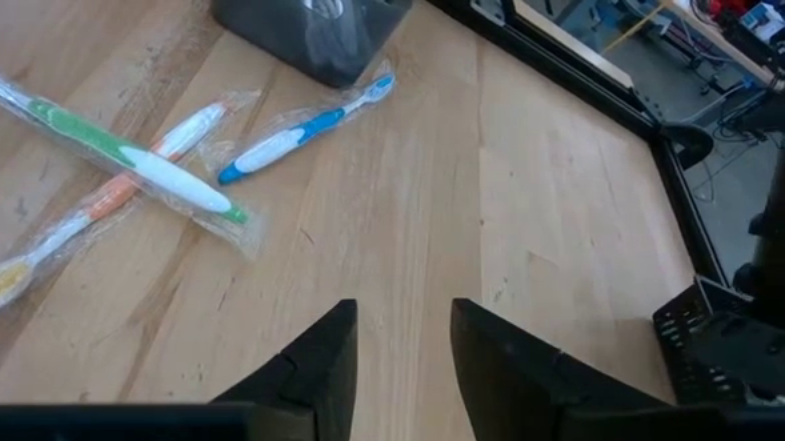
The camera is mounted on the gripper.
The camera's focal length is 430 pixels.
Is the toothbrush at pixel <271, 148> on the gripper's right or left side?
Left.
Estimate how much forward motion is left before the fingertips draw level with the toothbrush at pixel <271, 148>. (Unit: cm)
17.7 cm.
